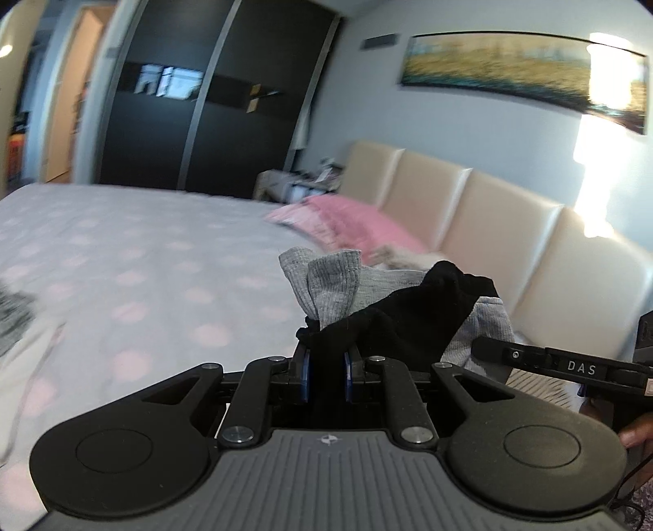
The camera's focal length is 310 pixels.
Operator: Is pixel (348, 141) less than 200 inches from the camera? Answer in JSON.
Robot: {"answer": true}
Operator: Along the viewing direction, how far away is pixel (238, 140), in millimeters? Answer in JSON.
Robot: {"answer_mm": 2211}
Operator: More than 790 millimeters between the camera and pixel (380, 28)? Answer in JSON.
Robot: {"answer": true}
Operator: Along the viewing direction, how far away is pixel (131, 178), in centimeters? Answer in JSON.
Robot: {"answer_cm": 187.8}
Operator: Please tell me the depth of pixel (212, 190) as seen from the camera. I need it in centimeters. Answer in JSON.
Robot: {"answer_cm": 228.7}
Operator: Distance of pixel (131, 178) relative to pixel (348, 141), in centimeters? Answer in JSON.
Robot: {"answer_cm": 166.3}
